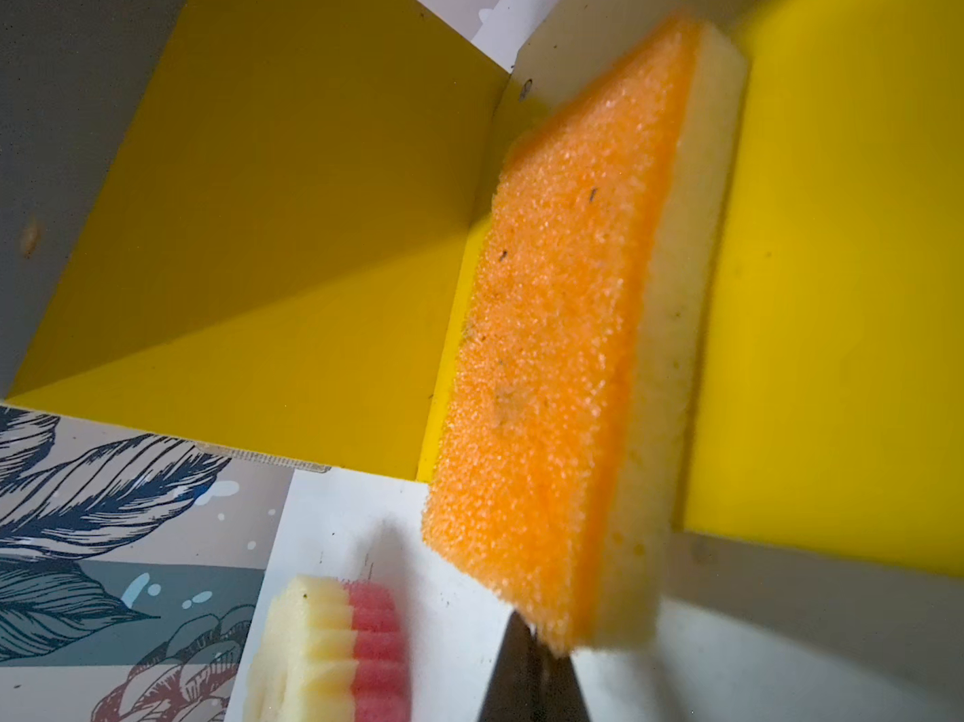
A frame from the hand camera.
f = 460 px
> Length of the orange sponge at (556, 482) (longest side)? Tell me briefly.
Tip to tip, the orange sponge at (556, 482) measures about 11.4 cm.
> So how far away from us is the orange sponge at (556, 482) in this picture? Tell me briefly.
The distance from the camera to the orange sponge at (556, 482) is 8.6 cm.
